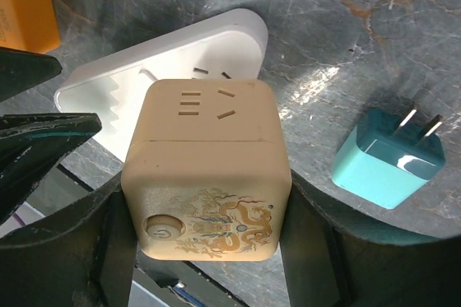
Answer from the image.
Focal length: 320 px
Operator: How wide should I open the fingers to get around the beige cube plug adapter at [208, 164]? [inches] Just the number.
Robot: 2.1
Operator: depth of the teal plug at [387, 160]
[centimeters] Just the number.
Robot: 16.5
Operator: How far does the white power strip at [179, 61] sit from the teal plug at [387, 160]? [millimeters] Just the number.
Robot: 119
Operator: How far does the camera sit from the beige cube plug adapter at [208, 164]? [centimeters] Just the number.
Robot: 10.2
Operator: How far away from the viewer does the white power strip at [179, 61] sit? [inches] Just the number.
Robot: 6.5
